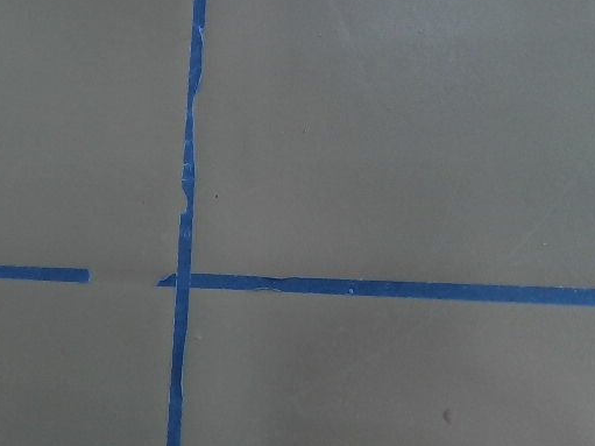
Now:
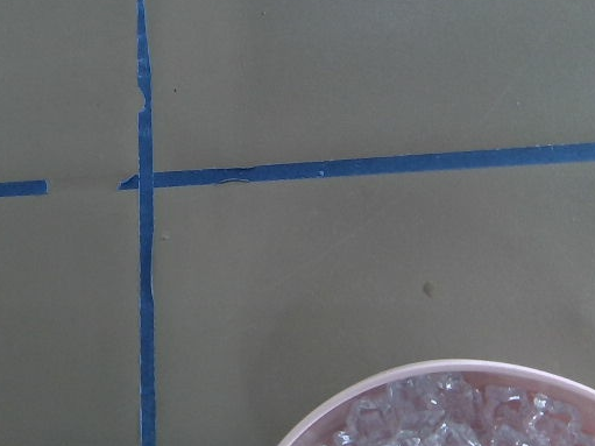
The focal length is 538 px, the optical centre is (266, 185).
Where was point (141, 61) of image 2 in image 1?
[186, 165]
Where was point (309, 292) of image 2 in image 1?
[332, 406]
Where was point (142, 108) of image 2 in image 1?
[184, 210]
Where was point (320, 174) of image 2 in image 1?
[350, 291]
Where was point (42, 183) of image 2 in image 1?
[85, 272]
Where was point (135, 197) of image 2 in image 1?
[172, 295]
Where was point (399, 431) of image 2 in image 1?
out of view
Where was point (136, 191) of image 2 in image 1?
[173, 289]
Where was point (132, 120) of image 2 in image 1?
[174, 221]
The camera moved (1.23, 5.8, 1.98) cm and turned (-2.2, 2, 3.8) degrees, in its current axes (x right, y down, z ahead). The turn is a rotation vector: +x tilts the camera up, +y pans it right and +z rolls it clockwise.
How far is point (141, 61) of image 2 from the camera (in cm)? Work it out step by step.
Match in image 1: (186, 165)
Lens distortion: small
Without the rotation = (186, 165) rotated by (2.2, -2, -3.8) degrees = (165, 150)
Disparity in y = 150 - 61 = 89 px
Pixels from centre = 150 - 185 = -35 px
Depth = (focal length × move down - pixels from centre × move ahead) / disparity = (538 × 5.8 - (-35) × 1.98) / 89 = (3120.4 - (-69.3)) / 89 = 3189.7 / 89 = 35.8 cm
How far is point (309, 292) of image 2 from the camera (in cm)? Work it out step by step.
Match in image 1: (332, 406)
Lens distortion: small
Without the rotation = (332, 406) rotated by (2.2, -2, -3.8) degrees = (326, 377)
Disparity in y = 377 - 292 = 85 px
Pixels from centre = 377 - 185 = 192 px
Depth = (focal length × move down - pixels from centre × move ahead) / disparity = (538 × 5.8 - 192 × 1.98) / 85 = (3120.4 - 380.16) / 85 = 2740.24 / 85 = 32.2 cm
